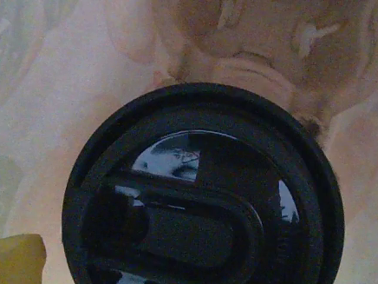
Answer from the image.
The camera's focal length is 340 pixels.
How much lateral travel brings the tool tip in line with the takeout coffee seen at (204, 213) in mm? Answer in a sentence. The off-center distance of the takeout coffee seen at (204, 213) from the gripper centerline is 4 mm to the left.
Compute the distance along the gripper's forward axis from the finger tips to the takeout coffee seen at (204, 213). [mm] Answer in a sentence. Depth-wise, along the approach, the takeout coffee seen at (204, 213) lies in front of the fingers by 14 mm.
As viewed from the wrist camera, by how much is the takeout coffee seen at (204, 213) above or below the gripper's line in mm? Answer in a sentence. According to the wrist camera, the takeout coffee seen at (204, 213) sits relative to the claw's center line at 1 mm up.
